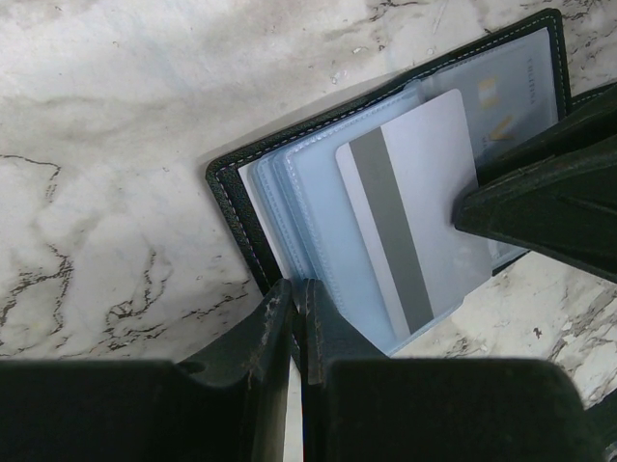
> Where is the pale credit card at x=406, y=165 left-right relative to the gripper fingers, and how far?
Right 1.5 inches
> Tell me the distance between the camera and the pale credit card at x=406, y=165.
About 5.8 inches
